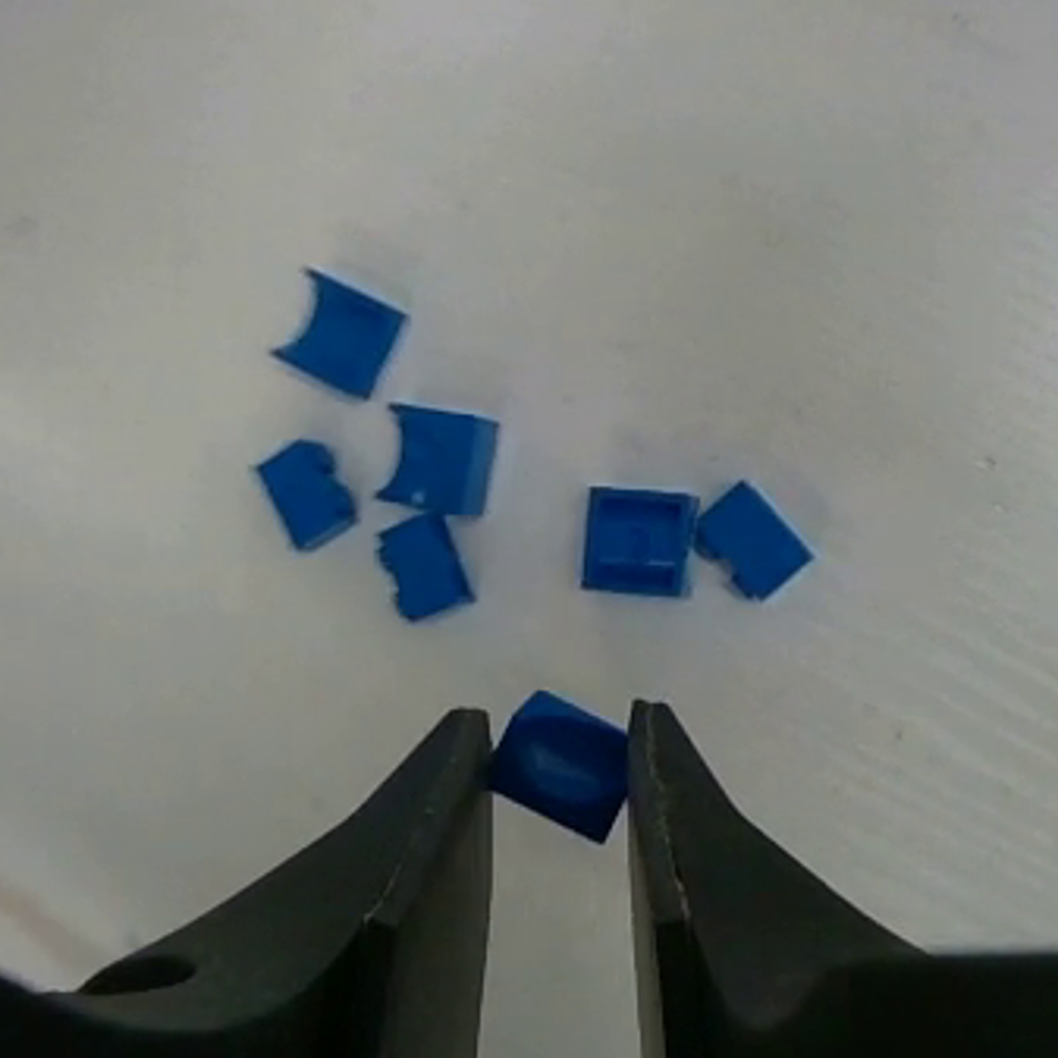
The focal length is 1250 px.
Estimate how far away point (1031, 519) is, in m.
0.180
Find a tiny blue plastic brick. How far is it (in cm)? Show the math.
Location: (560, 755)
Opposite edges: (540, 814), (591, 713)
Size in the image = sqrt((591 - 540)**2 + (814 - 713)**2) = 113 px
True size ~ 1.3 cm
Depth = focal length * true size / size in the image = 1250 * 1.3 / 113 = 14.4 cm
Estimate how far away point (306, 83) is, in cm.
20.9
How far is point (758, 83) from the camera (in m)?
0.190
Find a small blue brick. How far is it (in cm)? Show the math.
Location: (318, 510)
Opposite edges: (286, 449), (331, 539)
Size in the image = sqrt((331 - 286)**2 + (539 - 449)**2) = 101 px
True size ~ 1.7 cm
Depth = focal length * true size / size in the image = 1250 * 1.7 / 101 = 21.0 cm
